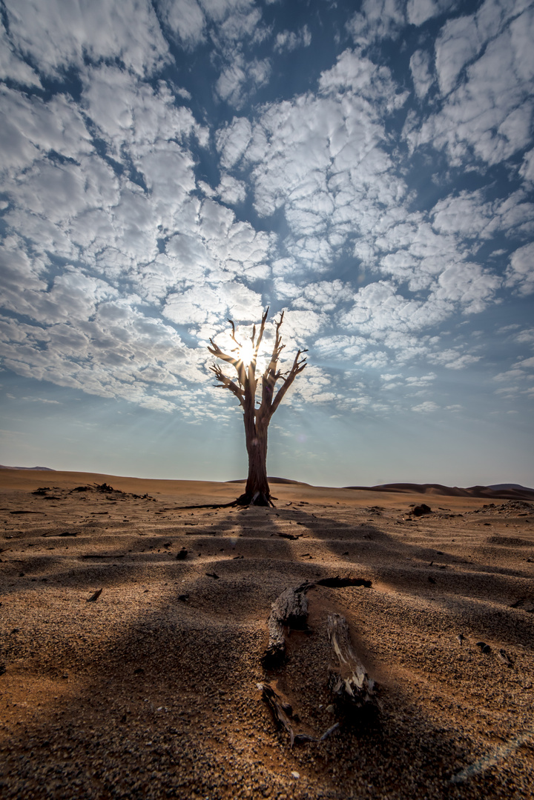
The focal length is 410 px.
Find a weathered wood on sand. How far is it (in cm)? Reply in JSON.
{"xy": [348, 669], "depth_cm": 76.6}
